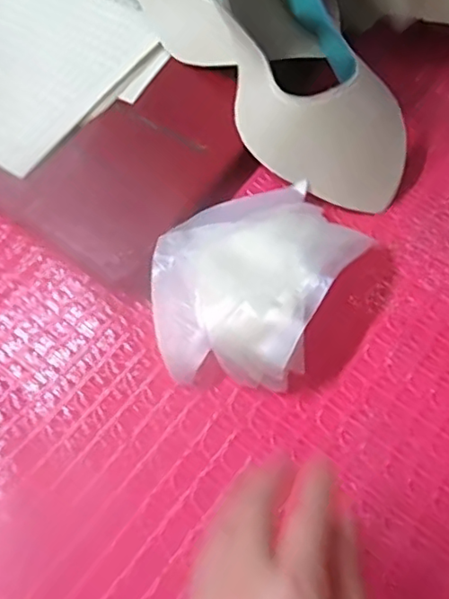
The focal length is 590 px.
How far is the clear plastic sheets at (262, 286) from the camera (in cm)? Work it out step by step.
Edge pixels: (156, 243), (373, 243)
True span ≈ 14.5 cm
Span in pixels = 373 − 156 = 217 px
Distance = focal length × true span / span in pixels = 590 × 14.5 / 217 = 39.4 cm
